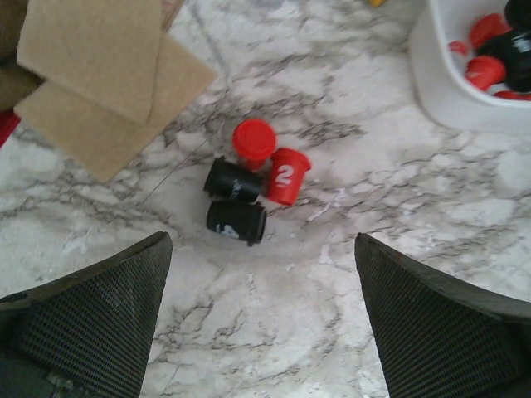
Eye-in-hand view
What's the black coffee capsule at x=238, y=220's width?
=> 2.7 cm or so.
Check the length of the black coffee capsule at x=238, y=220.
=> Somewhere around 4.5 cm.
